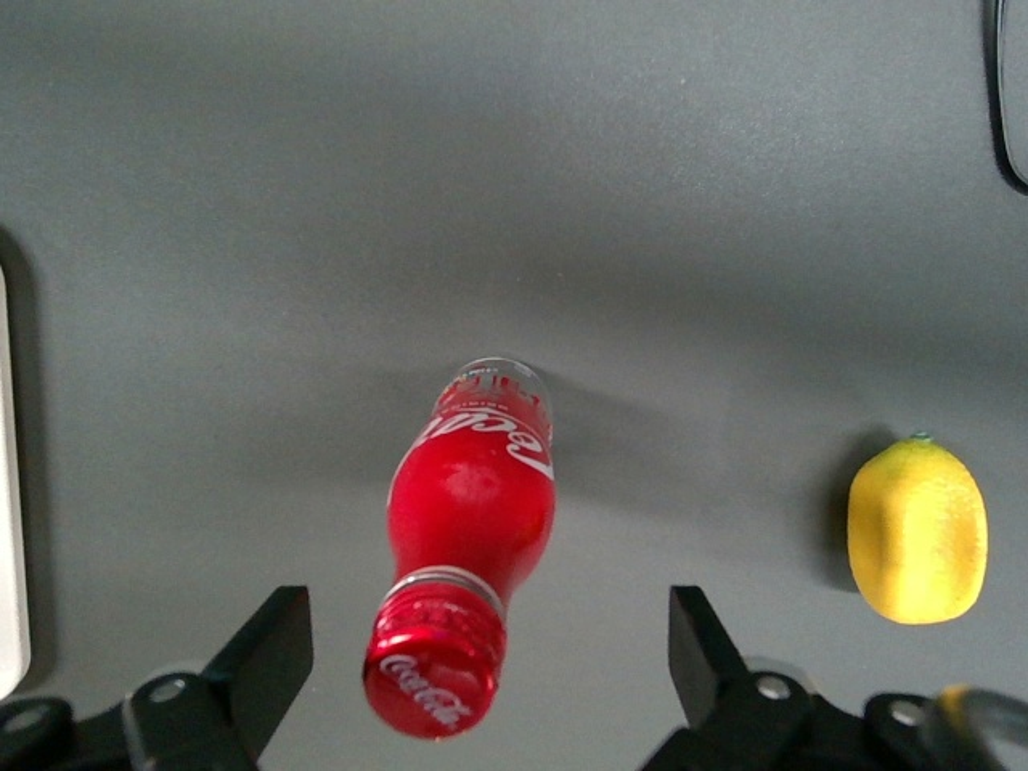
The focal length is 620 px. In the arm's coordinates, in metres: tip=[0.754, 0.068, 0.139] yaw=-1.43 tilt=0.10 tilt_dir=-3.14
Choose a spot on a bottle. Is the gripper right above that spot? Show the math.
Bottle: pixel (469, 548)
Spot straight below the gripper: (482, 598)
Offset right in the image ≈ -0.002 m
Offset up in the image ≈ 0.014 m
Image right, in the arm's axes = (cos(yaw), sin(yaw)) = (cos(-1.43), sin(-1.43)) = (0.140, -0.990)
Image up, in the arm's axes = (-sin(yaw), cos(yaw)) = (0.990, 0.140)
Move = offset right × image right + offset up × image up = -0.002 × (0.140, -0.990) + 0.014 × (0.990, 0.140) = (0.014, 0.004) m
New position = tip + move = (0.754, 0.068) + (0.014, 0.004) = (0.768, 0.072) m
Distance to move = √(0.014² + 0.004²) = 0.015 m
Lined up (within 0.02 m)? 0.015 < 0.02, so yes
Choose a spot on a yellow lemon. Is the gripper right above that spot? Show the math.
Yellow lemon: pixel (916, 532)
Spot straight below the gripper: (482, 598)
Offset right in the image ≈ 0.172 m
Offset up in the image ≈ -0.034 m, after correcting for the viewing angle (in raw pixels, the point is above the landing spot)
Image right, in the arm's axes = (cos(yaw), sin(yaw)) = (cos(-1.43), sin(-1.43)) = (0.140, -0.990)
Image up, in the arm's axes = (-sin(yaw), cos(yaw)) = (0.990, 0.140)
Move = offset right × image right + offset up × image up = 0.172 × (0.140, -0.990) + (-0.034) × (0.990, 0.140) = (-0.010, -0.175) m
New position = tip + move = (0.754, 0.068) + (-0.010, -0.175) = (0.744, -0.107) m
Distance to move = √((-0.010)² + (-0.175)²) = 0.175 m
Lined up (within 0.02 m)? 0.175 ≥ 0.02, so no
